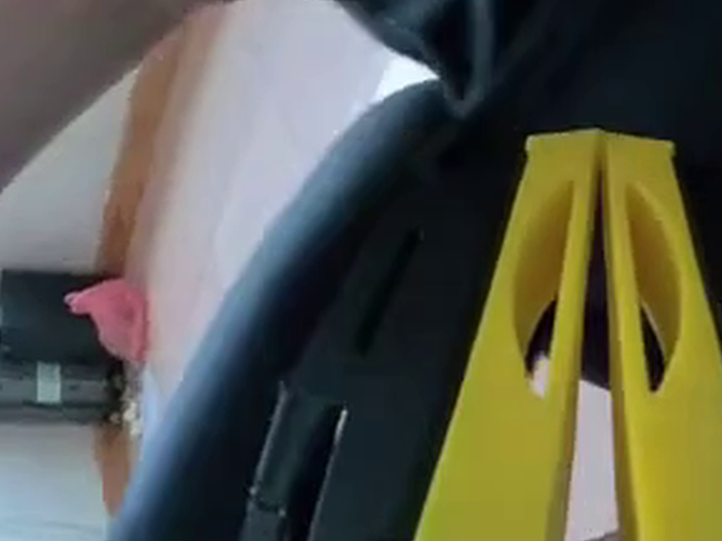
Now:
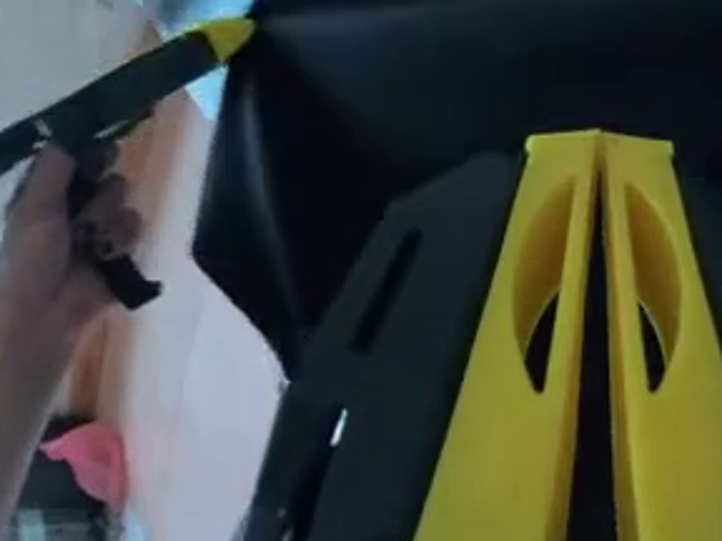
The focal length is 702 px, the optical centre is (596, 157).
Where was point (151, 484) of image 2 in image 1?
[171, 342]
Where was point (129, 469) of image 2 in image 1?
[150, 327]
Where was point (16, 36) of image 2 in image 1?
out of view
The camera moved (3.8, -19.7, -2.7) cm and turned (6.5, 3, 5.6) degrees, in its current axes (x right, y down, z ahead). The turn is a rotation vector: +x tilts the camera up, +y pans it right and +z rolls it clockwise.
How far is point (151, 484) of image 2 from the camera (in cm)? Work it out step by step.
Same point in image 1: (171, 342)
Lens distortion: too large to triangulate
Depth: about 312.4 cm
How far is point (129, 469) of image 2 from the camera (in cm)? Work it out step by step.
Same point in image 1: (150, 327)
Lens distortion: too large to triangulate
Depth: about 342.1 cm
